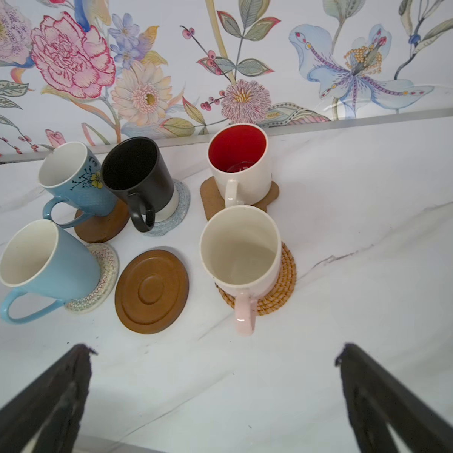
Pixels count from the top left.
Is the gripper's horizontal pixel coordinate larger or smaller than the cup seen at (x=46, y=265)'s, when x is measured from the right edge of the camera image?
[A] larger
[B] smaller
[B] smaller
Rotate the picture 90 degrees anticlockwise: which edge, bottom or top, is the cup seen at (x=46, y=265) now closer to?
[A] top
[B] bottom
[B] bottom
